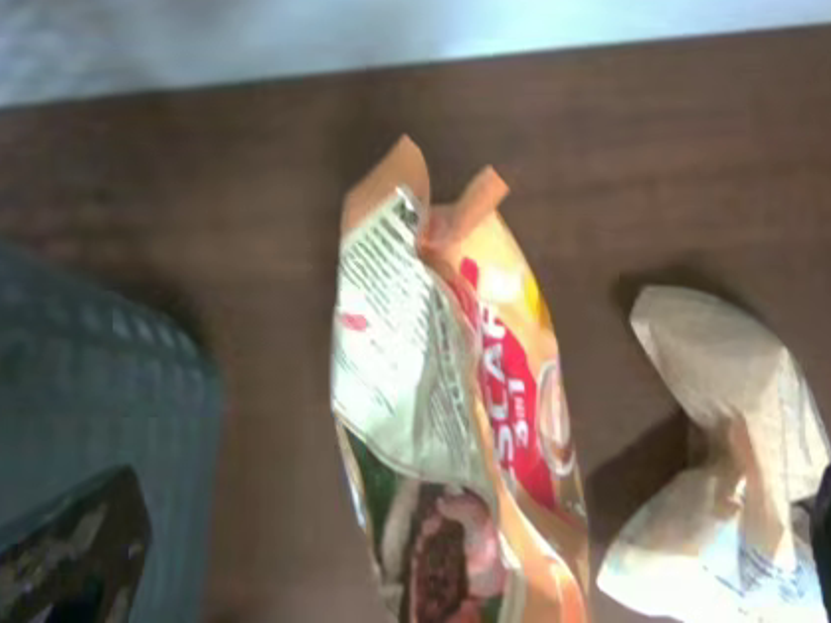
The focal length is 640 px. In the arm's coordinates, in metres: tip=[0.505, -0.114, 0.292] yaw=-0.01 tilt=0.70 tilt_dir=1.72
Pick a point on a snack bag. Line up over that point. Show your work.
Snack bag: at (446, 376)
Where the gripper would land: (547, 456)
Offset right in the image ≈ -0.035 m
Offset up in the image ≈ 0.031 m
Image right, in the arm's axes = (cos(yaw), sin(yaw)) = (cos(-0.01), sin(-0.01)) = (1.000, -0.010)
Image up, in the arm's axes = (-sin(yaw), cos(yaw)) = (0.010, 1.000)
Move = offset right × image right + offset up × image up = -0.035 × (1.000, -0.010) + 0.031 × (0.010, 1.000) = (-0.035, 0.031) m
Target = tip + move = (0.505, -0.114) + (-0.035, 0.031) = (0.470, -0.083) m
Distance to move = √((-0.035)² + 0.031²) = 0.047 m
Lined up before the move (within 0.02 m)? 0.047 ≥ 0.02, so no
